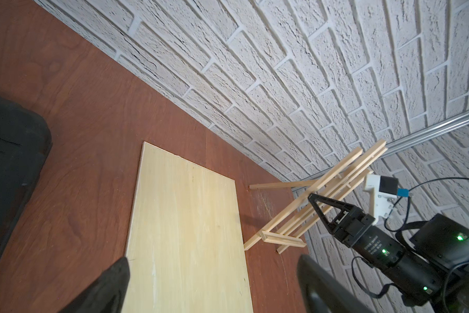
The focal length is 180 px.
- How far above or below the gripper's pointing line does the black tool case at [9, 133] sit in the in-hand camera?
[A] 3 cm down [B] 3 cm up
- [B] 3 cm up
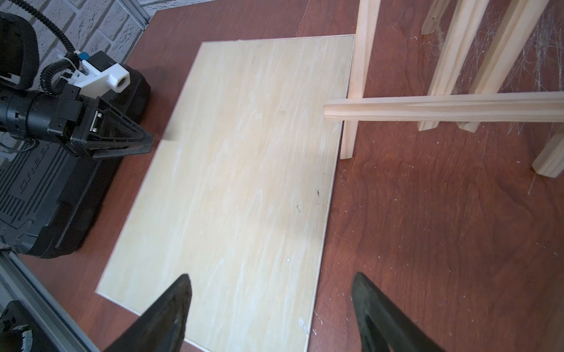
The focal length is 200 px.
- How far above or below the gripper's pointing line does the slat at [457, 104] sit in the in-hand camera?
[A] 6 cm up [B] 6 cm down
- [A] 6 cm up
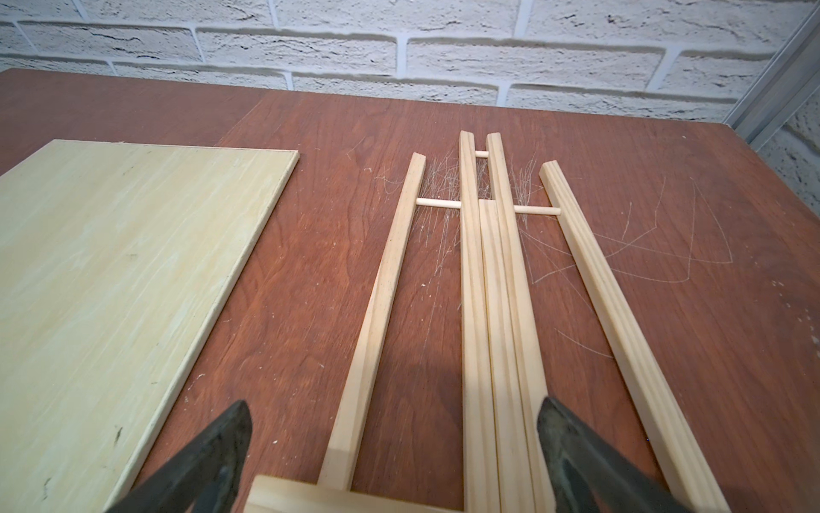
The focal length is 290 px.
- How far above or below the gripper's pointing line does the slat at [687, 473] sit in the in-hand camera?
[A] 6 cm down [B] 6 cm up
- [A] 6 cm down
